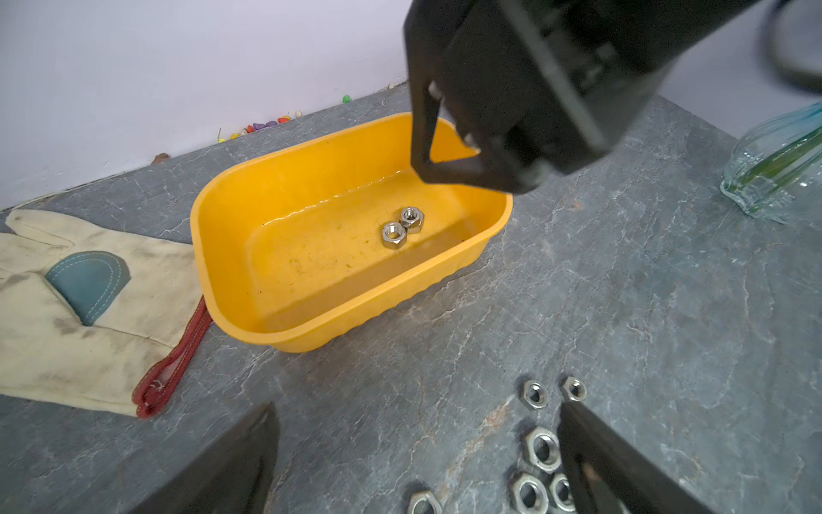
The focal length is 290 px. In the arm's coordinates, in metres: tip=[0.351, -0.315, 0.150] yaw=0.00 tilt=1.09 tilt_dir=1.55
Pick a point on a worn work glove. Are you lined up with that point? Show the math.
Worn work glove: at (101, 295)
Spot straight below the gripper: (406, 446)
Gap right in the picture ≈ -0.262 m
Gap up in the picture ≈ 0.102 m
Picture right, in the arm's axes = (cos(yaw), sin(yaw)) = (cos(0.00), sin(0.00)) = (1.000, 0.000)
Picture up, in the arm's axes = (-sin(yaw), cos(yaw)) = (0.000, 1.000)
Move = gap right × picture right + gap up × picture up = -0.262 × (1.000, 0.000) + 0.102 × (0.000, 1.000) = (-0.262, 0.102) m
Goal = tip + move = (0.351, -0.315) + (-0.262, 0.102) = (0.089, -0.213) m
Length of the move = √((-0.262)² + 0.102²) = 0.281 m
Lined up (within 0.02 m)? 0.281 ≥ 0.02, so no
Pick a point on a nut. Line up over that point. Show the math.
Nut: at (540, 441)
Spot straight below the gripper: (406, 446)
Gap right in the picture ≈ 0.099 m
Gap up in the picture ≈ 0.003 m
Picture right, in the arm's axes = (cos(yaw), sin(yaw)) = (cos(0.00), sin(0.00)) = (1.000, 0.000)
Picture up, in the arm's axes = (-sin(yaw), cos(yaw)) = (0.000, 1.000)
Move = gap right × picture right + gap up × picture up = 0.099 × (1.000, 0.000) + 0.003 × (0.000, 1.000) = (0.099, 0.003) m
Goal = tip + move = (0.351, -0.315) + (0.099, 0.003) = (0.450, -0.312) m
Length of the move = √(0.099² + 0.003²) = 0.099 m
Lined up to begin with (within 0.02 m)? 0.099 ≥ 0.02, so no
